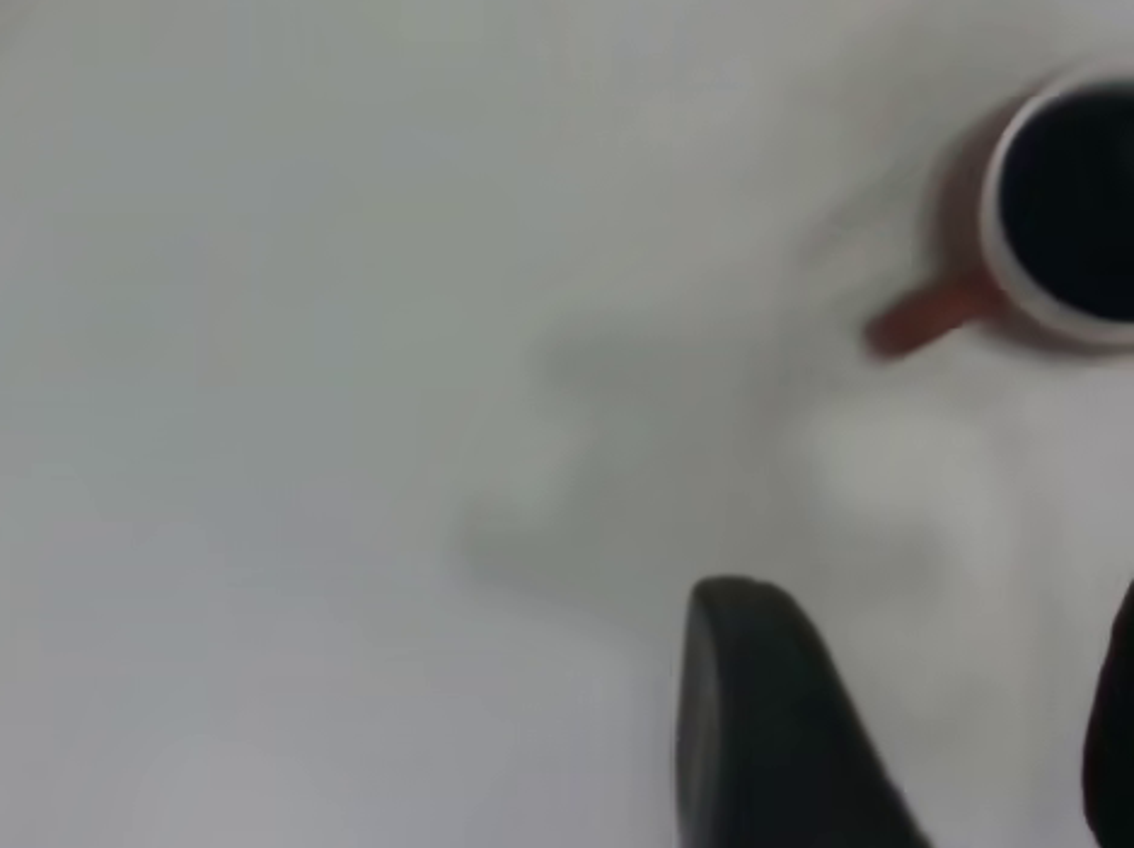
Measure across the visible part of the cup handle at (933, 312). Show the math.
Actual size: about 4.8 cm
Edges: (869, 341), (995, 285)
Size in the image = sqrt((995 - 869)^2 + (341 - 285)^2) = 138 px
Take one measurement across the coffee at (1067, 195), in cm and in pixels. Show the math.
Actual size: about 6.5 cm
Edges: (1067, 97), (1067, 303)
Size in the image = 303 - 97 = 206 px
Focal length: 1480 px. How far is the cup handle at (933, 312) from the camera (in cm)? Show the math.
Depth = focal length * actual size / size in the image = 1480 * 4.8 / 138 = 51.5 cm
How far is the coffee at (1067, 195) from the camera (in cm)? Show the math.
Depth = focal length * actual size / size in the image = 1480 * 6.5 / 206 = 46.7 cm
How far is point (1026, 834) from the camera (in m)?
0.521
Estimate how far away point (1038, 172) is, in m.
0.483
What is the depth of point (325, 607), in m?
0.587
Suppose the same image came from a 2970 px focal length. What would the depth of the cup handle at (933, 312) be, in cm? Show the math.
Depth = focal length * actual size / size in the image = 2970 * 4.8 / 138 = 103.3 cm
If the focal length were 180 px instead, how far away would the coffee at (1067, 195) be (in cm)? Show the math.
Depth = focal length * actual size / size in the image = 180 * 6.5 / 206 = 5.7 cm
